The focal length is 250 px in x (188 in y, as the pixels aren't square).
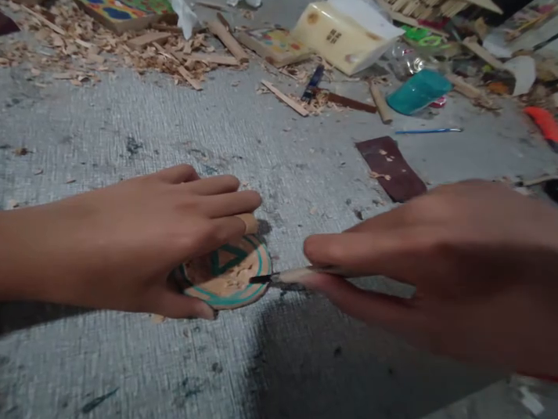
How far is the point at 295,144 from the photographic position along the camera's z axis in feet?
1.004

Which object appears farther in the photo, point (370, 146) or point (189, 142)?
point (370, 146)

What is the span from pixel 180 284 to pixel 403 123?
1.454ft

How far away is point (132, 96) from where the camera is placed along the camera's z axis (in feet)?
0.775

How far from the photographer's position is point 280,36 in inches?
14.89

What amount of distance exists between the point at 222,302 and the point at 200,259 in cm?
4.1

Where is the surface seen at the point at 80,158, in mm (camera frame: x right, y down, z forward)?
(-167, -57, 184)

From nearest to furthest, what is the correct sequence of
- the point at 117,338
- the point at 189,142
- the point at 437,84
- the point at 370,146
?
1. the point at 117,338
2. the point at 189,142
3. the point at 370,146
4. the point at 437,84

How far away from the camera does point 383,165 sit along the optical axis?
347mm

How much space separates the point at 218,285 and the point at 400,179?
27.5 cm

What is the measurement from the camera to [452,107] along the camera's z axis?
534 millimetres

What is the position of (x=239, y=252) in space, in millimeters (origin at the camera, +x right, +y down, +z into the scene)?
(-31, 44, 195)

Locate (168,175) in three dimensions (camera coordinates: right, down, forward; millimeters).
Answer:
(-73, -30, 155)

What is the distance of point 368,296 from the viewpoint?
0.129 meters

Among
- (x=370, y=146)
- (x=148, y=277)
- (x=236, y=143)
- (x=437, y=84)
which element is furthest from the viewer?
(x=437, y=84)

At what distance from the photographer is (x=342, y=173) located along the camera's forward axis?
0.317m

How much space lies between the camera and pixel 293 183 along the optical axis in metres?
0.274

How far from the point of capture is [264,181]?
0.258 meters

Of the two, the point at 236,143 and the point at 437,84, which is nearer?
the point at 236,143

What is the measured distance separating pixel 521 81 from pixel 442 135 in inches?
15.46

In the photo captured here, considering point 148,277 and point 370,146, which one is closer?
point 148,277

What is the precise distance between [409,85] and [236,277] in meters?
0.454

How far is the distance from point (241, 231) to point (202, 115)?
7.92 inches
